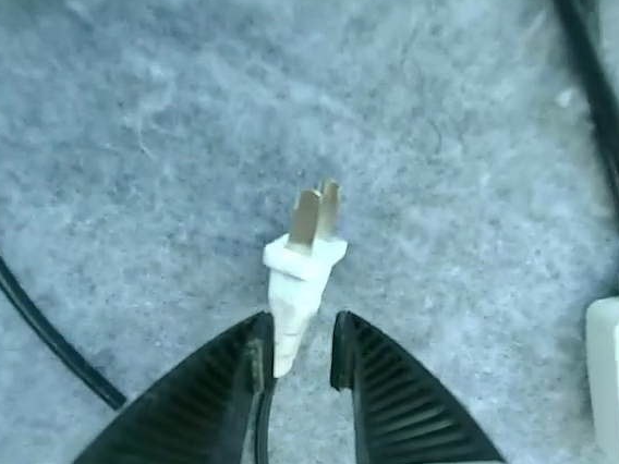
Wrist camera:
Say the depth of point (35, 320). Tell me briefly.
About 135 mm from the camera.
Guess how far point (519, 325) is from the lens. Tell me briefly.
About 137 mm from the camera.
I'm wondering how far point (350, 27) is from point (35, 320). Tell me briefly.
Best guess: 112 mm.
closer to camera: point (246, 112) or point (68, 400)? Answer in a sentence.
The closer one is point (246, 112).
